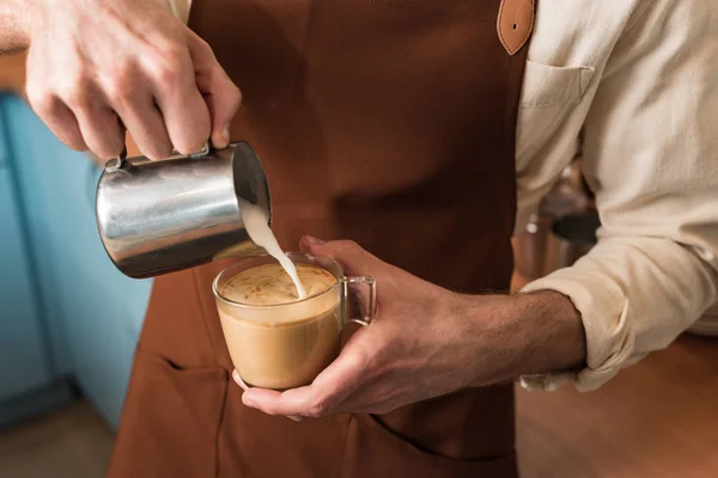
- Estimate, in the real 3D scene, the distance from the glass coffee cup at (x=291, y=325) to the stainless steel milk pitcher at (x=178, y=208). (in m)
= 0.09
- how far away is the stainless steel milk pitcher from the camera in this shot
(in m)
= 0.55
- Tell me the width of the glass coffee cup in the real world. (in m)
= 0.08
